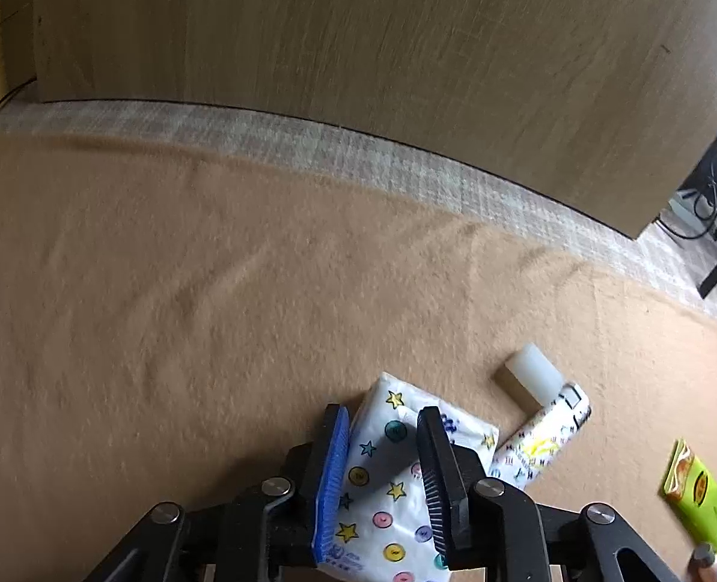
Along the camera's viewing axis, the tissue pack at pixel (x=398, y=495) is 12.0 cm out.
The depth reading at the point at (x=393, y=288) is 20.1 cm.
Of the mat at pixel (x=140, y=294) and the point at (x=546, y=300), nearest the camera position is the mat at pixel (x=140, y=294).
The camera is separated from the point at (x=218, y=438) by 14.6 cm.
